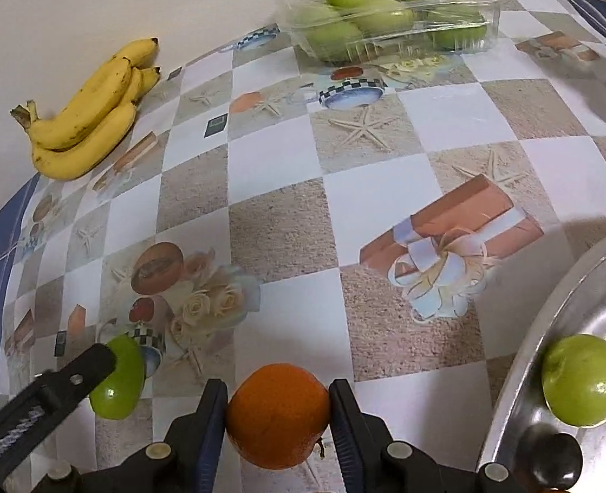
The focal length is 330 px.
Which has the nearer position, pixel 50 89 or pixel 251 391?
pixel 251 391

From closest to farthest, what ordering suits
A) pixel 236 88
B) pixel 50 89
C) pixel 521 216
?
pixel 521 216 < pixel 236 88 < pixel 50 89

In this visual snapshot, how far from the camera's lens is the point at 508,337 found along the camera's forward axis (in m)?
0.14

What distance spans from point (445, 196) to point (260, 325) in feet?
0.43

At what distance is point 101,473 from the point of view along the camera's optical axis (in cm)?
5.9

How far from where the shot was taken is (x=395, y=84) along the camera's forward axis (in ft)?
0.74

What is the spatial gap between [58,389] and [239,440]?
2.85 inches

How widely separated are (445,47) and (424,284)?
0.666 ft

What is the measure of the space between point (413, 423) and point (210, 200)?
0.639 feet

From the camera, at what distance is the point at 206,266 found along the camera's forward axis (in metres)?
0.21

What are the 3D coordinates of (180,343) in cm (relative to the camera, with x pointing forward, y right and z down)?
(19.6, -7.9, 6.1)

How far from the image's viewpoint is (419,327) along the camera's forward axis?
0.15 meters

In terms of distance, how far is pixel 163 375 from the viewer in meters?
0.19

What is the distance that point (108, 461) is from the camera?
176mm

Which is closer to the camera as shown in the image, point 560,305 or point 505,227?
point 560,305

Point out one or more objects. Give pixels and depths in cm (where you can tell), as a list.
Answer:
- green fruit [585, 386]
- metal tray [541, 327]: 10.7 cm

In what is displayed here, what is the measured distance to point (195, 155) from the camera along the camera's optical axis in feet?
0.86

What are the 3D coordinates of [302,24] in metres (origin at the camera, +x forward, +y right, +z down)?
(0.229, 0.004, -0.183)
